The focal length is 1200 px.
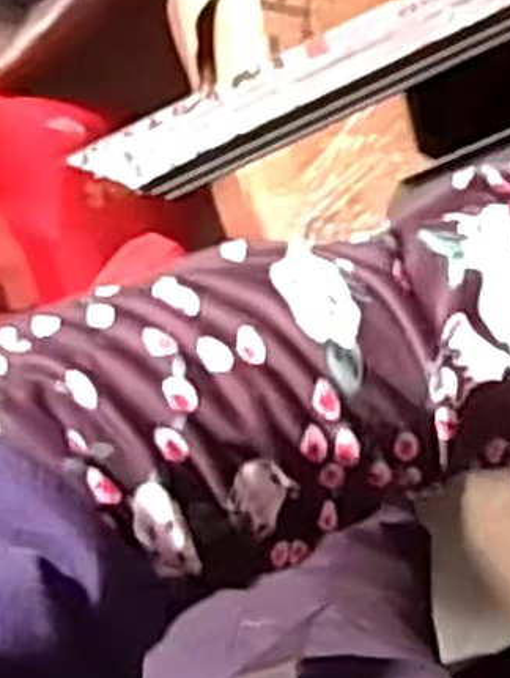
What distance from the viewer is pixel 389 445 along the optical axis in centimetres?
29.6

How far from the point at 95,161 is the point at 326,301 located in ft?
1.01

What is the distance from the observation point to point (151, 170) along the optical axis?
1.904 ft

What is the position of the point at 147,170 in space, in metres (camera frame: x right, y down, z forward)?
(-0.051, -0.079, 0.581)

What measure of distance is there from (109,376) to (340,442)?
0.189ft

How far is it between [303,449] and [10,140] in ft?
2.61

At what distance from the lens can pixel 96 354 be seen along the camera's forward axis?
0.947ft

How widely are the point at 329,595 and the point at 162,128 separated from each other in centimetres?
26.0

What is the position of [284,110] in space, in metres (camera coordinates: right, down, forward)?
(0.014, -0.106, 0.569)

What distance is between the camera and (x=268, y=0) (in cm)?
85.0

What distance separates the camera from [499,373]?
0.29 m

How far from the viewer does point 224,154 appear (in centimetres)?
58.0

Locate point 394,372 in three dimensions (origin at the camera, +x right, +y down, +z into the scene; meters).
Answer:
(0.034, 0.008, 0.290)

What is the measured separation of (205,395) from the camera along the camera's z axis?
284 mm

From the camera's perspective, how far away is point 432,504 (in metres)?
1.28

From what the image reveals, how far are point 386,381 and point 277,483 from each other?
3.7cm

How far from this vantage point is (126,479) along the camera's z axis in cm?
28.4
